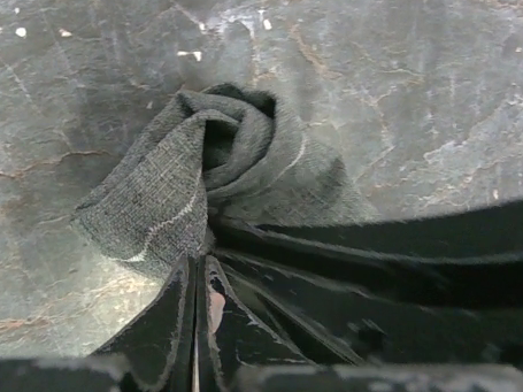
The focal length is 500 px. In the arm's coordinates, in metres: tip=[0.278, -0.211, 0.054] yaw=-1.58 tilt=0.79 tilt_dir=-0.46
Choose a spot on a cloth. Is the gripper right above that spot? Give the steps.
Cloth: at (224, 159)
Spot straight below the gripper: (150, 236)
Gap right in the picture ≈ 0.011 m
Gap up in the picture ≈ 0.032 m
Picture right, in the arm's axes = (cos(yaw), sin(yaw)) = (cos(-1.58), sin(-1.58)) = (-0.009, -1.000)
Picture up, in the arm's axes = (-sin(yaw), cos(yaw)) = (1.000, -0.009)
Move = gap right × picture right + gap up × picture up = 0.011 × (-0.009, -1.000) + 0.032 × (1.000, -0.009) = (0.032, -0.011) m
Goal = tip + move = (0.278, -0.211) + (0.032, -0.011) = (0.310, -0.222) m
Length of the move = √(0.032² + (-0.011)²) = 0.034 m
Lined up (within 0.02 m)? 0.034 ≥ 0.02, so no
